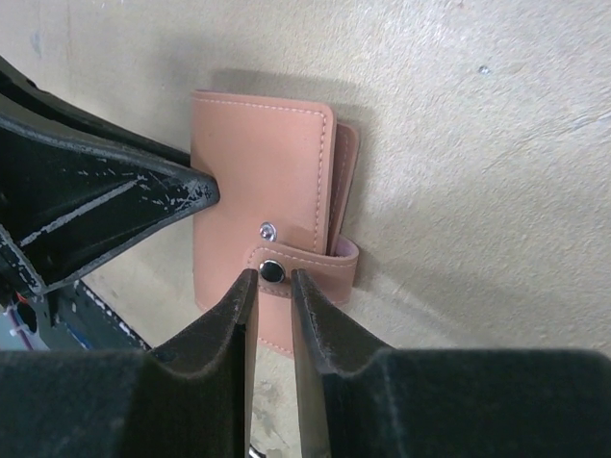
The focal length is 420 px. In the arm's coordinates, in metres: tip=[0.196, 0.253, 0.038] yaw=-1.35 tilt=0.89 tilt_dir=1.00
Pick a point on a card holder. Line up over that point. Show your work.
Card holder: at (274, 149)
Spot straight below the gripper: (323, 254)
Error right in the image ≈ -0.012 m
Error up in the image ≈ 0.043 m
Image right, in the arm's axes = (cos(yaw), sin(yaw)) = (cos(-1.35), sin(-1.35)) = (0.219, -0.976)
Image up, in the arm's axes = (-sin(yaw), cos(yaw)) = (0.976, 0.219)
Move = error right × image right + error up × image up = -0.012 × (0.219, -0.976) + 0.043 × (0.976, 0.219) = (0.039, 0.021) m
Goal = tip + move = (0.196, 0.253) + (0.039, 0.021) = (0.235, 0.274) m
Distance to move = √(0.039² + 0.021²) = 0.044 m
Lined up before moving (within 0.02 m)? 0.044 ≥ 0.02, so no
